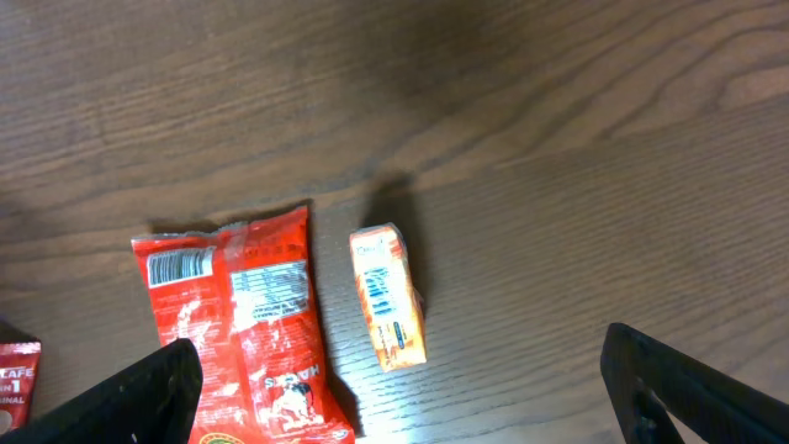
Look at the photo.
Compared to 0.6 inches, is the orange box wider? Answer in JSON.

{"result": true}

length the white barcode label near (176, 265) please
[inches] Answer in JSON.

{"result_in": 1.5}

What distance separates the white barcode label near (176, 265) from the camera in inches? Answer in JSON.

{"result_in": 9.3}

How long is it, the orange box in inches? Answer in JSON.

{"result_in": 3.0}

